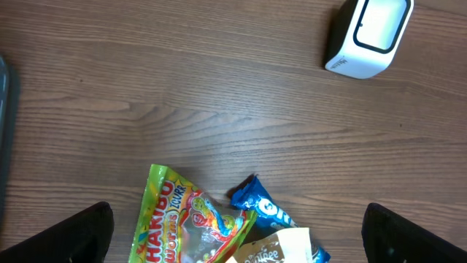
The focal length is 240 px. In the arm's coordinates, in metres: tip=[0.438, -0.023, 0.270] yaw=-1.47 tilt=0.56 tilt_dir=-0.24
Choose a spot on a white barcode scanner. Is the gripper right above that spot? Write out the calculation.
White barcode scanner: at (370, 21)
Going straight down, the gripper lands at: (196, 165)
Error right in the image ≈ 0.245 m
Error up in the image ≈ 0.217 m
Image right, in the arm's axes = (cos(yaw), sin(yaw)) = (cos(-1.47), sin(-1.47)) = (0.101, -0.995)
Image up, in the arm's axes = (-sin(yaw), cos(yaw)) = (0.995, 0.101)
Move = error right · image right + error up · image up = 0.245 · (0.101, -0.995) + 0.217 · (0.995, 0.101) = (0.241, -0.222) m
Goal = tip + move = (0.438, -0.023) + (0.241, -0.222) = (0.679, -0.245) m
Distance to move = √(0.241² + (-0.222)²) = 0.328 m
Lined up (within 0.02 m)? 0.328 ≥ 0.02, so no
